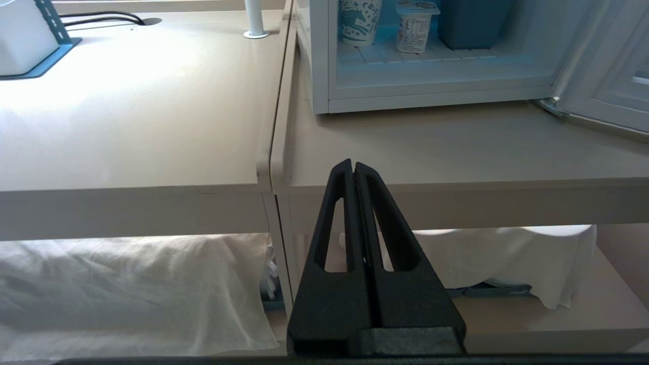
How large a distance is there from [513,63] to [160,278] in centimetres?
75.4

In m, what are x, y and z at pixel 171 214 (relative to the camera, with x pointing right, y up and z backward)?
(-0.192, -0.035, -0.418)

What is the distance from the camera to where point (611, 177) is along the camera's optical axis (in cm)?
39.8

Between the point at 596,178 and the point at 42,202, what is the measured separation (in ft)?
2.183

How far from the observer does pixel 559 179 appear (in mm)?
395

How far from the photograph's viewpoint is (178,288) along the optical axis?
2.304ft

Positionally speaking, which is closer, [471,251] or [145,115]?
[145,115]

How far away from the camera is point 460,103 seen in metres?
0.483

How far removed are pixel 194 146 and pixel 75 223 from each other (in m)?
0.180

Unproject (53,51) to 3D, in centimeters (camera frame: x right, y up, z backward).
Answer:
(-53.8, 26.9, -66.0)

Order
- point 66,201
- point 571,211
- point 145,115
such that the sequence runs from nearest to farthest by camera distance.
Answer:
point 66,201 → point 571,211 → point 145,115

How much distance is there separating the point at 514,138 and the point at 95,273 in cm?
82.2

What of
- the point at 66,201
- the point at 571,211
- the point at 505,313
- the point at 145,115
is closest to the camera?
the point at 66,201

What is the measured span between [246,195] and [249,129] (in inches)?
4.34

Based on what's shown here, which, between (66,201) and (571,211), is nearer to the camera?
(66,201)

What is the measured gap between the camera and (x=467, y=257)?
694 mm

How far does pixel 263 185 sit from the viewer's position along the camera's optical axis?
0.386 m

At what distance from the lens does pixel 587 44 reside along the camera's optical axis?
1.344 feet

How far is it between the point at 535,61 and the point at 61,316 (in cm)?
105.7

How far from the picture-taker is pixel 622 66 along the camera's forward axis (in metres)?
0.409

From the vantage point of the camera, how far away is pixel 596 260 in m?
0.873

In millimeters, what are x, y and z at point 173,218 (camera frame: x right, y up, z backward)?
(-192, -40, -423)
